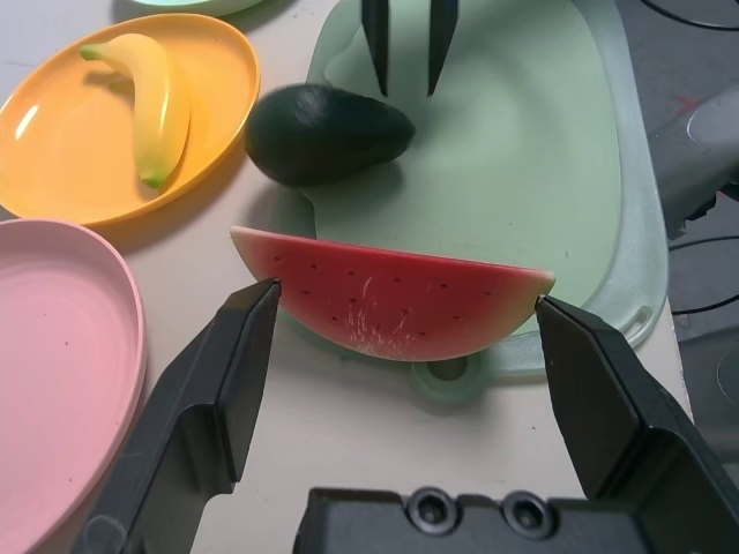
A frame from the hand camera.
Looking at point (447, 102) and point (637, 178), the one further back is point (447, 102).
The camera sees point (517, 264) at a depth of 23.3 cm.
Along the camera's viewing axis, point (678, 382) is 20.1 cm out.
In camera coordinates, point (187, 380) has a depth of 8.3 cm.
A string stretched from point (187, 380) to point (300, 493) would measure 13.9 cm.
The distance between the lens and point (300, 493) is 20.0 cm.
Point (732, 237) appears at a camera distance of 104.2 cm.
